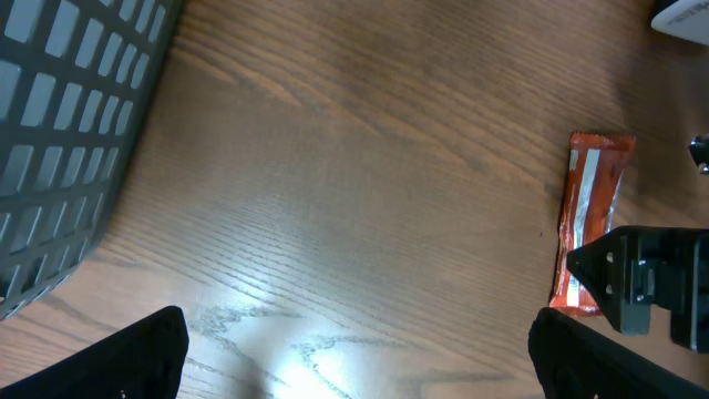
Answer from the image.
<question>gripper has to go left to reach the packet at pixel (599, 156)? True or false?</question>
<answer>false</answer>
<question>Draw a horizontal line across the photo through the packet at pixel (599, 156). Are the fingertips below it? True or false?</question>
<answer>true</answer>
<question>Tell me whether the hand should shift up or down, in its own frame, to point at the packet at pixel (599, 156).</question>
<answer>down</answer>
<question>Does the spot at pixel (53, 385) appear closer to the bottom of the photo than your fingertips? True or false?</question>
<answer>true</answer>
